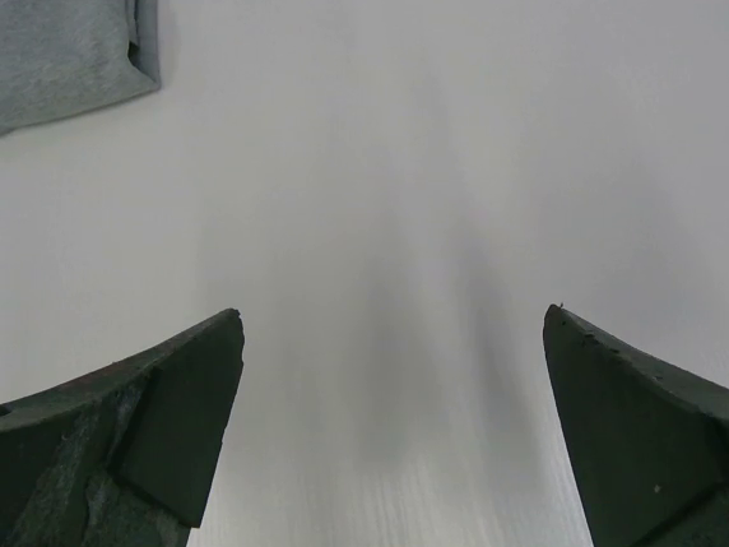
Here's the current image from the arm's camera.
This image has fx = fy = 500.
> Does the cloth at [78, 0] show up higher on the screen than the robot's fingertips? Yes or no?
Yes.
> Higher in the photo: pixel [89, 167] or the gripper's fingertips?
Pixel [89, 167].
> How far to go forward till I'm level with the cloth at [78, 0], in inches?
Roughly 9.7 in.
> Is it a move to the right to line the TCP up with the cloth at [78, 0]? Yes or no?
No.
